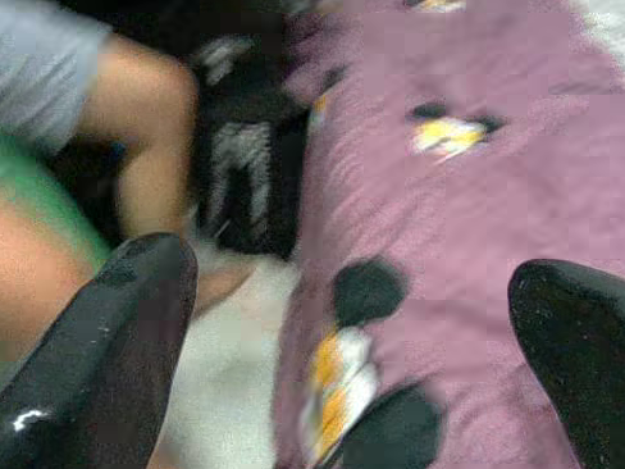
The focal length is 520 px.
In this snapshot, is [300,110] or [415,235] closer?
[415,235]

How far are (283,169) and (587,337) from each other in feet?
3.311

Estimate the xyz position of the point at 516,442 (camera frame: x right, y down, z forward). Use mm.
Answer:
(149, 152, 368)

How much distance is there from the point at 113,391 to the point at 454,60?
872 millimetres

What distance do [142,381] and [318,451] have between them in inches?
16.81

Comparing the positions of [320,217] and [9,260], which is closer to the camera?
[9,260]

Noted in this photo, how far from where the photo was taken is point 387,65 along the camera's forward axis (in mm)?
854

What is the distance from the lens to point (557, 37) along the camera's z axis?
0.842 m

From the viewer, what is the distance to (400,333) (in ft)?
1.518

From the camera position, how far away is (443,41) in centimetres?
89.4

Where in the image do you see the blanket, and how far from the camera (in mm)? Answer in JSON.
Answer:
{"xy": [516, 176], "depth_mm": 605}

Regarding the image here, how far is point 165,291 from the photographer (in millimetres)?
84

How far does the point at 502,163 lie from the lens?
628mm

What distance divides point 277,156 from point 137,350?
3.275 ft

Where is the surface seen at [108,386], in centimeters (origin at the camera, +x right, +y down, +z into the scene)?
(-2.5, 1.9, 6.4)

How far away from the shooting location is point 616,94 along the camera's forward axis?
0.713 metres

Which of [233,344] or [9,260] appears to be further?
[233,344]

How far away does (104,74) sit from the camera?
748 mm
